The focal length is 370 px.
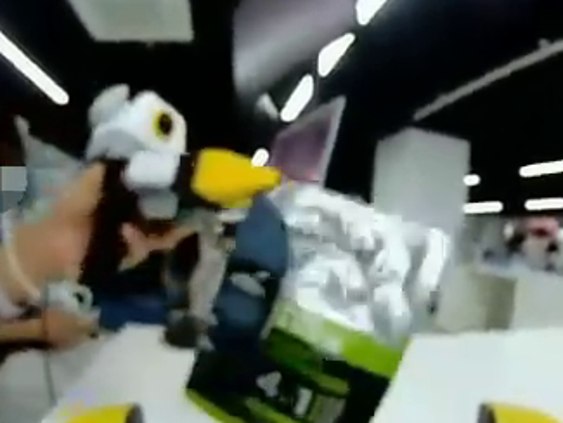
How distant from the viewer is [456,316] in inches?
129.05

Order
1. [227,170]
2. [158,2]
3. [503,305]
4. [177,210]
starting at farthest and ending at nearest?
[503,305], [158,2], [177,210], [227,170]

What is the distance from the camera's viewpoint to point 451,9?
2.485m

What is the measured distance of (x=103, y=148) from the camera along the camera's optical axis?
0.898ft

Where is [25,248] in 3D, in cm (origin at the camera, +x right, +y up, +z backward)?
(-22.3, -2.5, -26.2)

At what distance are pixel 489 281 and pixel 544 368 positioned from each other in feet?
10.563

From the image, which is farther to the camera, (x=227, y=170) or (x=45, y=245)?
(x=45, y=245)

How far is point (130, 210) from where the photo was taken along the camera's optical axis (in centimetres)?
26.2

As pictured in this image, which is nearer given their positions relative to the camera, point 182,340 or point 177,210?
point 177,210

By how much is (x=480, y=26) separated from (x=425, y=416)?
3308mm

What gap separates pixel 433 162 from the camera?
15.329 ft

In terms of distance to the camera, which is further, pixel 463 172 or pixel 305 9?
pixel 463 172

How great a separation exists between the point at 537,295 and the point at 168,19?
3675 mm

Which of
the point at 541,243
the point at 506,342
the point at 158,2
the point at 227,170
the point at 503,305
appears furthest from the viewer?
the point at 541,243

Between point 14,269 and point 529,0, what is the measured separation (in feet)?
10.455

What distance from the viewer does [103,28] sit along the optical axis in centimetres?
268.8

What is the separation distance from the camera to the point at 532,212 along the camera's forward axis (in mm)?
4526

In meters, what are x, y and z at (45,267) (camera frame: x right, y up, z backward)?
(-0.204, -0.042, -0.267)

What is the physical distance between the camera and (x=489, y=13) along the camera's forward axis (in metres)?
2.346

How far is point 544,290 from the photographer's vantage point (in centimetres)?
226.4

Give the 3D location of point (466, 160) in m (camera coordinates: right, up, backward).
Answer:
(2.547, 0.763, -4.636)

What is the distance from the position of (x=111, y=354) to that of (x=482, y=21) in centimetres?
334.0

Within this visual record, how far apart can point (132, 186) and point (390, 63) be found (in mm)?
3976
